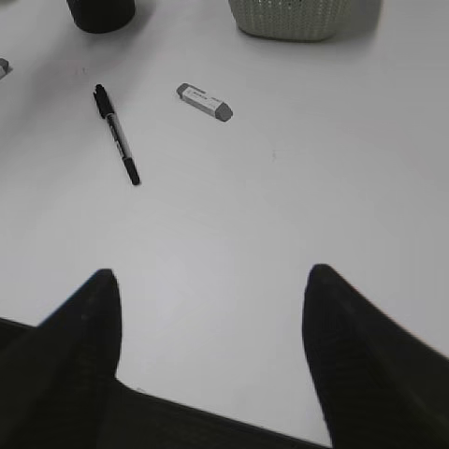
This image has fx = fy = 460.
the basket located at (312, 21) up/down offset (gripper frame) - 5.0 centimetres up.
the eraser located at (190, 94) left or right of hand - Left.
the basket distance from lens - 48.6 centimetres.
